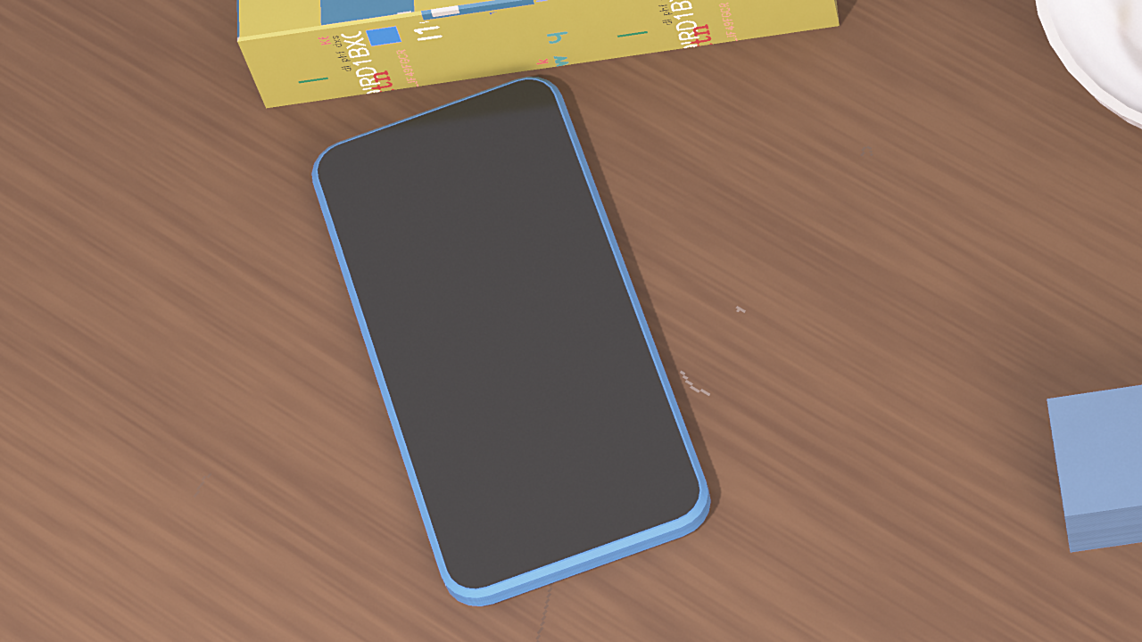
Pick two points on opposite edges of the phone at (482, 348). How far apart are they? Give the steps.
Physical size ≈ 7.5 cm
Endpoints: (379, 385), (635, 294)
Apparent size = √((635 - 379)² + (385 - 294)²) = 272 px
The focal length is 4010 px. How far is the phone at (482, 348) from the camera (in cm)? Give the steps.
Distance = focal length · physical size / apparent size = 4010 · 7.5 / 272 = 110.6 cm
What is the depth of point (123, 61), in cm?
118.5
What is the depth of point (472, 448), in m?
1.088
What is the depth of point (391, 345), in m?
1.109
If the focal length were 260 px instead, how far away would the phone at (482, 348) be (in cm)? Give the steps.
Distance = focal length · physical size / apparent size = 260 · 7.5 / 272 = 7.2 cm
